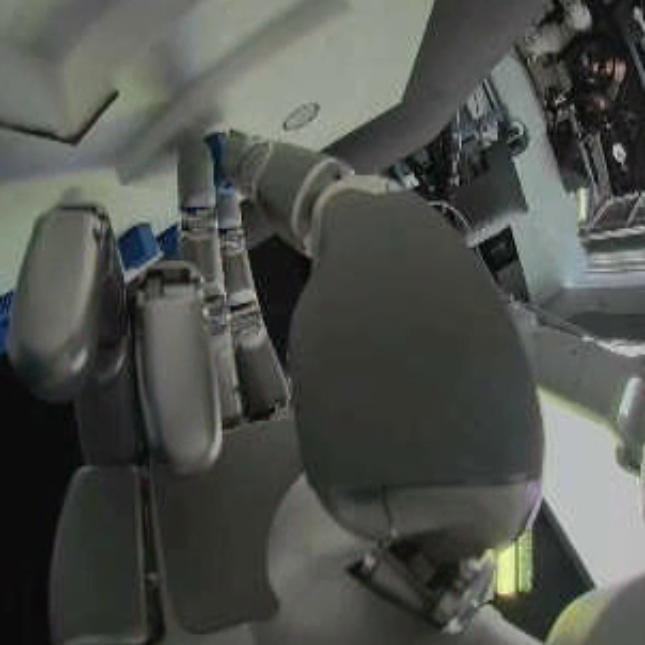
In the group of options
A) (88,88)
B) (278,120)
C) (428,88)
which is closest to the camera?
(88,88)

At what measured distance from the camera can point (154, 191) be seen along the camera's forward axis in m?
0.13

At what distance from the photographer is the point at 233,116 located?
107mm

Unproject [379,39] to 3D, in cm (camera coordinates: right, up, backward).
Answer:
(3.1, 11.0, -11.1)

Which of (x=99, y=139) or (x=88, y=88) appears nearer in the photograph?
(x=88, y=88)

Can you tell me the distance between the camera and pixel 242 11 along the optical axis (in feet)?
0.20

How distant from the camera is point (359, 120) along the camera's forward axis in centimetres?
21.0

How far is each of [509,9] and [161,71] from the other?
0.769 ft

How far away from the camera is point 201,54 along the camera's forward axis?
0.07 m

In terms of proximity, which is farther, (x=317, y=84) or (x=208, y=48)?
(x=317, y=84)

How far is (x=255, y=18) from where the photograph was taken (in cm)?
6.5

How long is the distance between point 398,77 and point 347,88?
0.171ft

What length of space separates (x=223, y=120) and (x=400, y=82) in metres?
0.14

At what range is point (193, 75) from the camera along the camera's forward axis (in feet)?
0.24

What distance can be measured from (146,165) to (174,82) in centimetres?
4.5

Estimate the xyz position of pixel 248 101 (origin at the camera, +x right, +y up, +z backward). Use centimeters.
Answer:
(-3.1, 7.4, -10.2)

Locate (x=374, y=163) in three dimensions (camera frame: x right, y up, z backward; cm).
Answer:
(8.8, 20.3, -43.1)

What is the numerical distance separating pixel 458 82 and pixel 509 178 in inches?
51.12

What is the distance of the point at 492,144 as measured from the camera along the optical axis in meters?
1.20

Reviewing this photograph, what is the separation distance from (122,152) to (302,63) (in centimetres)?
8.1

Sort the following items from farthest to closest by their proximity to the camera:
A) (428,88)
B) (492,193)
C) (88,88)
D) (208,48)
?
(492,193) → (428,88) → (208,48) → (88,88)

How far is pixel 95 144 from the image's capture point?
73 millimetres

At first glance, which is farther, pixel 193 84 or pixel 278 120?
pixel 278 120
